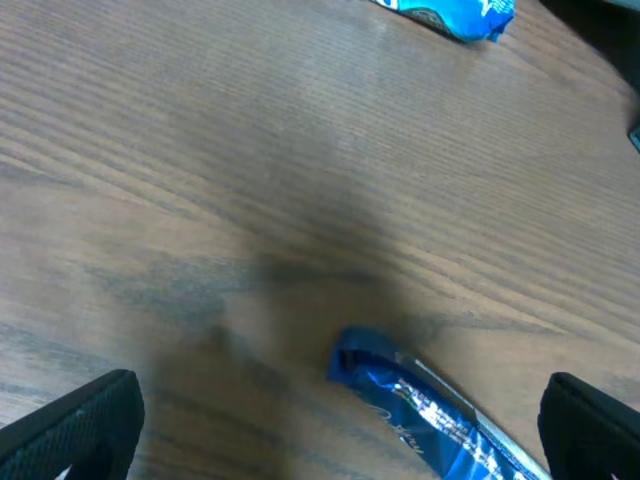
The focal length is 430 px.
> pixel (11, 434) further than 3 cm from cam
yes
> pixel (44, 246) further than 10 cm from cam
yes
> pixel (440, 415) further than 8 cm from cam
yes
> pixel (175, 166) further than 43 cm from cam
no
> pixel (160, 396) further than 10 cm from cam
yes
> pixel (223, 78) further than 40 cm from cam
no
